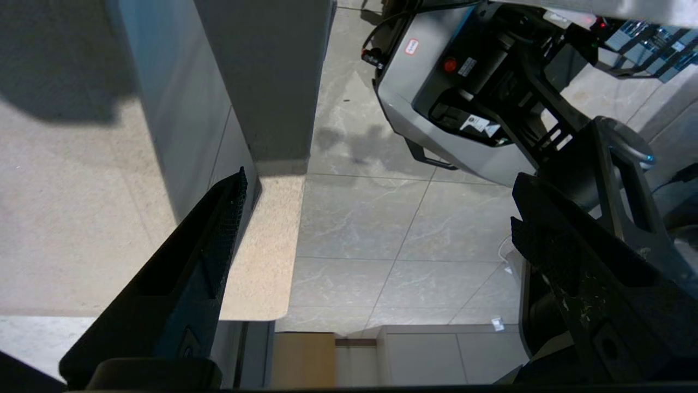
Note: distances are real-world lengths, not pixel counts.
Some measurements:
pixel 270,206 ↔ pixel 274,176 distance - 0.018 m
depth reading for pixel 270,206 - 0.137 m
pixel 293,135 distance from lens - 0.107 m
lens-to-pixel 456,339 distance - 2.475 m
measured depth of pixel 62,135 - 0.109 m
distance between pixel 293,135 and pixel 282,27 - 0.032 m
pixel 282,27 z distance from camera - 0.084 m
